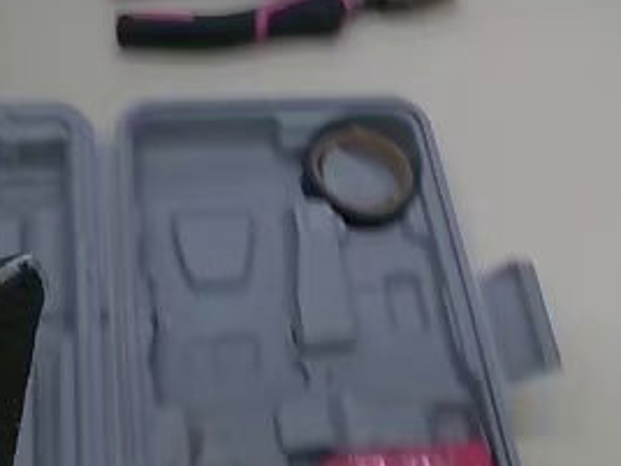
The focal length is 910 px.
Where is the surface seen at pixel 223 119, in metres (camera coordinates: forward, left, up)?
(0.341, 0.034, 0.043)

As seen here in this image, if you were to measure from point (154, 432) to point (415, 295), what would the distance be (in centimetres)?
10.4

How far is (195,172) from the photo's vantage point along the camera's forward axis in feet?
1.101

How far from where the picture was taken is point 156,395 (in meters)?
0.293

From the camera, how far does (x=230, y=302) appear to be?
31.4 centimetres

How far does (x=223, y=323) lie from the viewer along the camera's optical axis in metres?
0.310

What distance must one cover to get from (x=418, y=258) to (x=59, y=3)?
0.603ft

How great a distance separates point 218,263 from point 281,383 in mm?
48

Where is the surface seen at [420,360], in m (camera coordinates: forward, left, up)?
(0.312, -0.037, -0.043)

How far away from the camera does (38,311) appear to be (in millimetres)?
102

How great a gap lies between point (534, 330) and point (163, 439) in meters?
0.127

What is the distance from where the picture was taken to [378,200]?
1.125 feet

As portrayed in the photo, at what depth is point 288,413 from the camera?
0.971ft

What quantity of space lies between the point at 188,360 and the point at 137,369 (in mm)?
19

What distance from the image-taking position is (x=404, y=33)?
400 mm

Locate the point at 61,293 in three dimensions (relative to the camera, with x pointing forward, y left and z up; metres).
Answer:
(0.302, 0.084, -0.020)

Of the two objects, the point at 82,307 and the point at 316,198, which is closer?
the point at 82,307

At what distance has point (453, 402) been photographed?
1.005 ft

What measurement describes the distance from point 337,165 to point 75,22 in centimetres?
12.6

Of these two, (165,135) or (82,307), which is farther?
(165,135)
